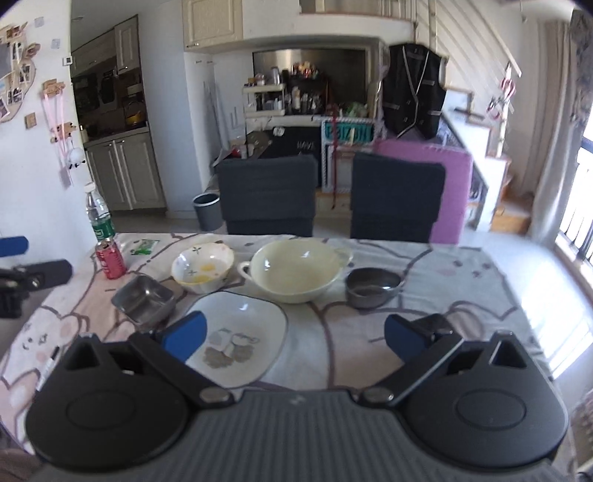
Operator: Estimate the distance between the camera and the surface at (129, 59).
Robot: about 1.61 m
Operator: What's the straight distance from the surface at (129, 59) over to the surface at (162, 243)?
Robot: about 2.15 m
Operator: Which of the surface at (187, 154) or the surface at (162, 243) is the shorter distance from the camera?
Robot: the surface at (162, 243)
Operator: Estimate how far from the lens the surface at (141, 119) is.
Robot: about 1.98 m
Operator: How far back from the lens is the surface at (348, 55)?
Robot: about 1.89 m
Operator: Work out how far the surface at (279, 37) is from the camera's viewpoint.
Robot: about 1.52 m
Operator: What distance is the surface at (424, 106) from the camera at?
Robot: about 1.60 m
